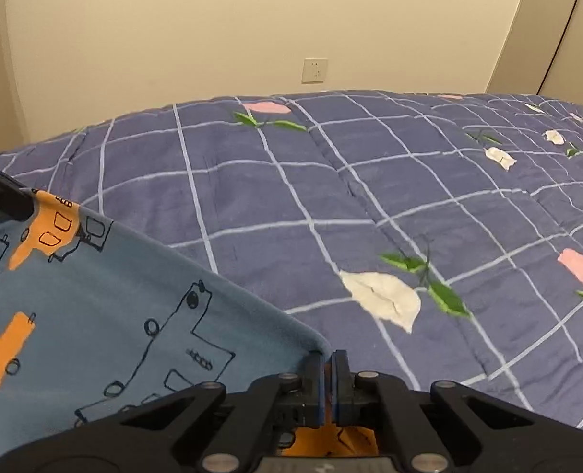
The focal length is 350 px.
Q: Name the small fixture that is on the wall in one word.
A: outlet
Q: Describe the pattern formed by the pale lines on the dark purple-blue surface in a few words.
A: a grid of squares
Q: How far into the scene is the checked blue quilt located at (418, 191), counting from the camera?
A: about 28.0 cm
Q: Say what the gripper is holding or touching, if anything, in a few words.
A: blue-grey patterned fabric
